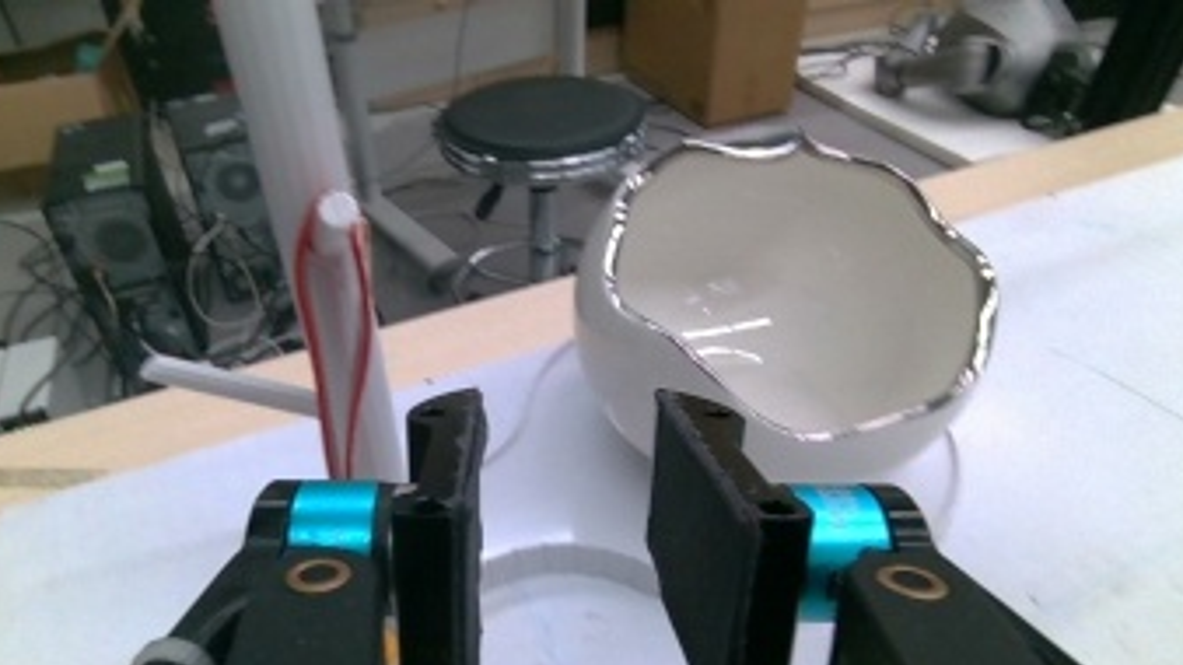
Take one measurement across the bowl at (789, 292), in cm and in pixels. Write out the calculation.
True span ≈ 13.1 cm
Edges: (579, 306), (995, 306)
Apparent span = 995 − 579 = 416 px
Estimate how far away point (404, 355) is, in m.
0.40
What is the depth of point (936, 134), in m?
2.02
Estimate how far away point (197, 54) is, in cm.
232.0
